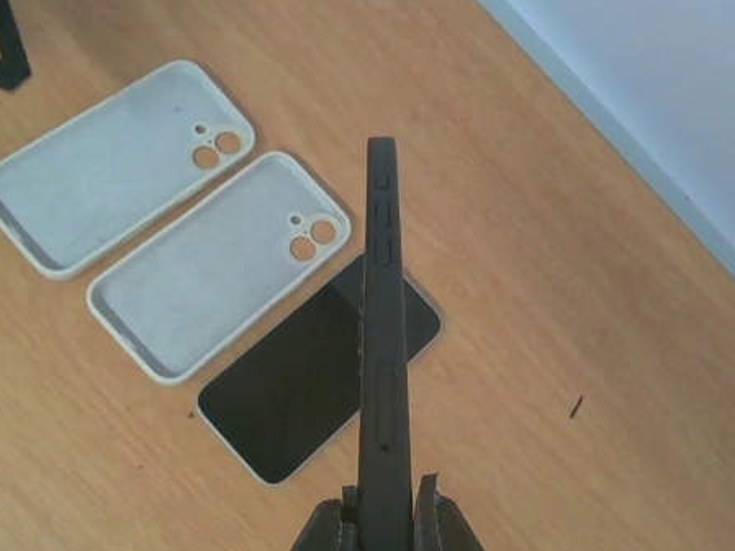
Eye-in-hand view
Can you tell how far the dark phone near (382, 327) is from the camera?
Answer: The depth is 11.9 centimeters.
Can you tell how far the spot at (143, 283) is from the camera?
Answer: The depth is 36.8 centimeters.
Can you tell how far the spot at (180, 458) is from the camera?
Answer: The depth is 35.0 centimeters.
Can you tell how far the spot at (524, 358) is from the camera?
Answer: The depth is 41.8 centimeters.
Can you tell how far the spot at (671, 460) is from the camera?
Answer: The depth is 42.3 centimeters.
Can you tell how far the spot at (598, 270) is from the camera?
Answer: The depth is 45.2 centimeters.
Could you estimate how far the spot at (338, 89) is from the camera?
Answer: Estimated at 44.2 centimeters.
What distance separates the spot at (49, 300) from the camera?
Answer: 35.7 centimeters or so.
